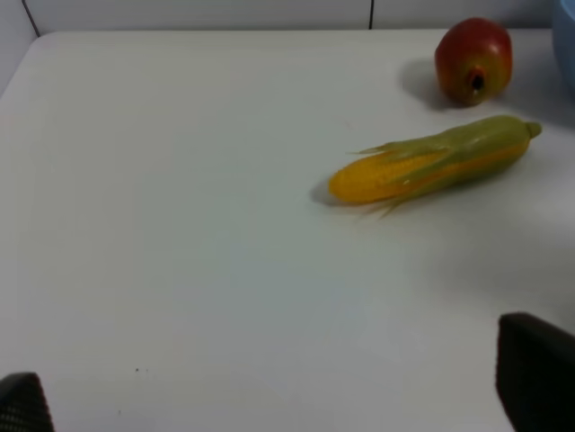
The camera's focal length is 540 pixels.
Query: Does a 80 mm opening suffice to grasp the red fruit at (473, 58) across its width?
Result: Yes.
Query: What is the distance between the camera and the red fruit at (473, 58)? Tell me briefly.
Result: From the viewpoint of this photo, the red fruit at (473, 58) is 46.7 cm away.
